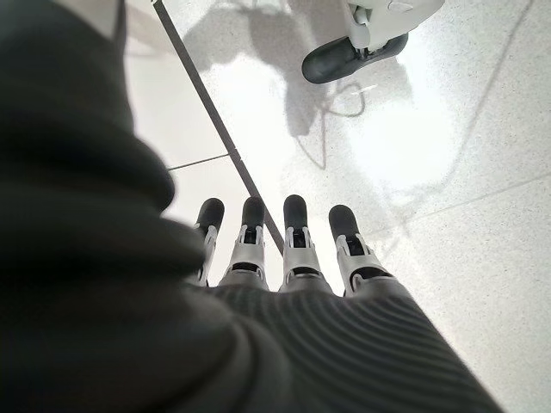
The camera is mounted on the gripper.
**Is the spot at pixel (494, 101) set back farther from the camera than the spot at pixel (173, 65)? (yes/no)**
no

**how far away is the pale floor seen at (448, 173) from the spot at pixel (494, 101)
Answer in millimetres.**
Roughly 134mm in a straight line.

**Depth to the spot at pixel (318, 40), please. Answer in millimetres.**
Depth: 502mm.

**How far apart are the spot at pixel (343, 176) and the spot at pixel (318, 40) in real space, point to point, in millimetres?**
Roughly 276mm in a straight line.

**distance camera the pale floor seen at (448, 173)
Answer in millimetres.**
The depth is 484mm.

